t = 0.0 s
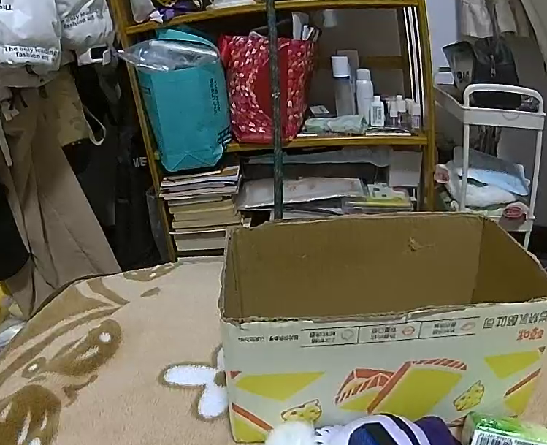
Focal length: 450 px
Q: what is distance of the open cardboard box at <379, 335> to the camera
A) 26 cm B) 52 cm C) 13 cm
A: A) 26 cm
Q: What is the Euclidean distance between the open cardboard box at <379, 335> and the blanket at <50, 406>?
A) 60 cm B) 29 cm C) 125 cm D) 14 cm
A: B) 29 cm
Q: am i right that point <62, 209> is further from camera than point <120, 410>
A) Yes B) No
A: A) Yes
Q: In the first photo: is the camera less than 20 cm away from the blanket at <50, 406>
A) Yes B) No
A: B) No
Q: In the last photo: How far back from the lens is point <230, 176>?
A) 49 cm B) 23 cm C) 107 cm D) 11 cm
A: C) 107 cm
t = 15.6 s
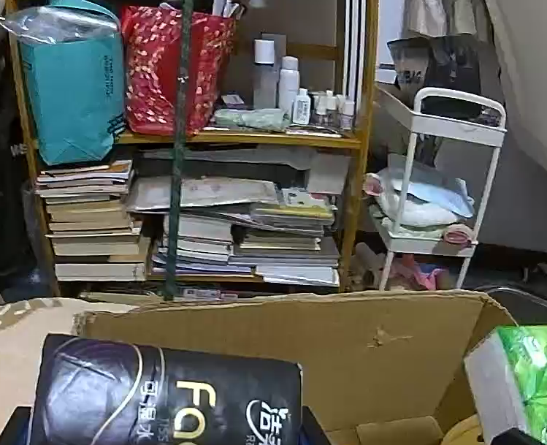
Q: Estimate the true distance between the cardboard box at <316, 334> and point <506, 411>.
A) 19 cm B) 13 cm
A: B) 13 cm
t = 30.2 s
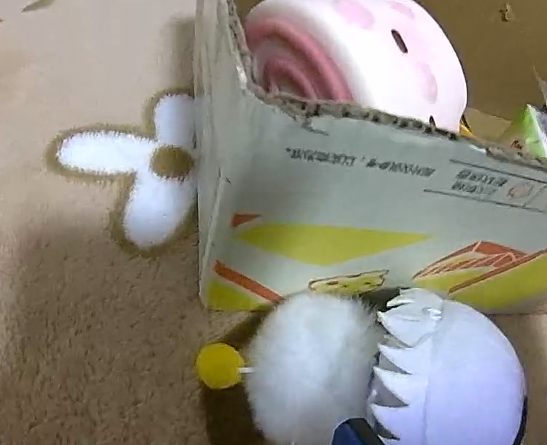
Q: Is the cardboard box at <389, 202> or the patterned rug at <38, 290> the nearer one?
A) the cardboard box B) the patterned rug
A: A) the cardboard box
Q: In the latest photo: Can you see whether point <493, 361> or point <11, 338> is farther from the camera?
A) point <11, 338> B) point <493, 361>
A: A) point <11, 338>
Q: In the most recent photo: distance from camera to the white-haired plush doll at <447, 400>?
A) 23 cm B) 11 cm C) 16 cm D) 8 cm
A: B) 11 cm
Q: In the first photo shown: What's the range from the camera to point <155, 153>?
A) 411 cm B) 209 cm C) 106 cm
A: C) 106 cm
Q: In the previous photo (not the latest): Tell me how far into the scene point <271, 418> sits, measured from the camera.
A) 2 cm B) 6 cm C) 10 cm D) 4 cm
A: C) 10 cm
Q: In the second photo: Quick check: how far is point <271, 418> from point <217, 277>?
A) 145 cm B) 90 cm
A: B) 90 cm
